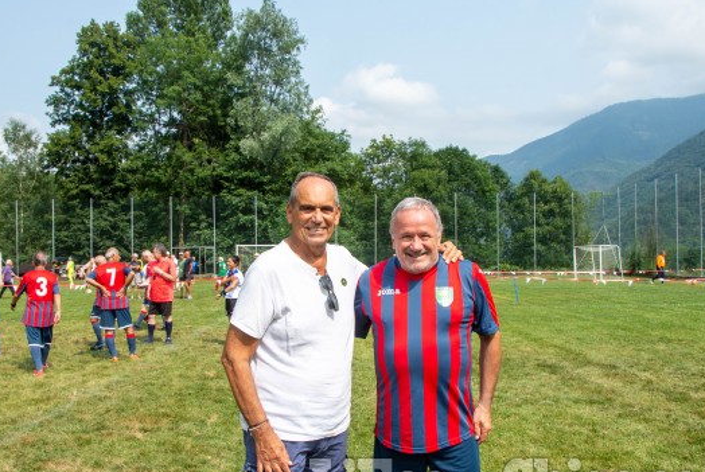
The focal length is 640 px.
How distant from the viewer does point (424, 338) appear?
10.2 ft

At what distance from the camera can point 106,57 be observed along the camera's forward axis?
1876 inches

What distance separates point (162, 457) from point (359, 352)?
6.12 metres

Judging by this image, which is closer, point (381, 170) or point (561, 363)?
point (561, 363)

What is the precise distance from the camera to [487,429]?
10.9ft

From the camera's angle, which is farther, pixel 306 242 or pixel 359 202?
pixel 359 202

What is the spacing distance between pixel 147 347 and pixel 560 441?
8.45 meters

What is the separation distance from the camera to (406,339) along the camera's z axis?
123 inches

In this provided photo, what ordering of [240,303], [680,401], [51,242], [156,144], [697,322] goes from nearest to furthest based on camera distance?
[240,303] → [680,401] → [697,322] → [51,242] → [156,144]

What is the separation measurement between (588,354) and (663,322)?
5391 mm

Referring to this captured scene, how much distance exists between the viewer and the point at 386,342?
124 inches

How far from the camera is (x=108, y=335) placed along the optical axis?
10785mm

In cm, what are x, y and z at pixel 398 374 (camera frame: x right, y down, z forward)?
(22, 67, 314)

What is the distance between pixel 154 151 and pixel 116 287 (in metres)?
38.1

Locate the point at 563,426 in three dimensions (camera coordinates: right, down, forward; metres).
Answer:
(2.16, 1.97, 6.70)

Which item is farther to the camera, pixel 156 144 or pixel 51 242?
pixel 156 144

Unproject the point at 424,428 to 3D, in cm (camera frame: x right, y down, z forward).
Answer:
(35, 93, 311)

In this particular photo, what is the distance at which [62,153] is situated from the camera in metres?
45.8

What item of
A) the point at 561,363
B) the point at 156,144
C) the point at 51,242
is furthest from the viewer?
the point at 156,144

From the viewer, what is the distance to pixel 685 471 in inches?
216

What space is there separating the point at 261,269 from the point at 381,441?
112cm

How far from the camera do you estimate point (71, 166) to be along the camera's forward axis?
4621cm

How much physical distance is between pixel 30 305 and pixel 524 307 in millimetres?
14145
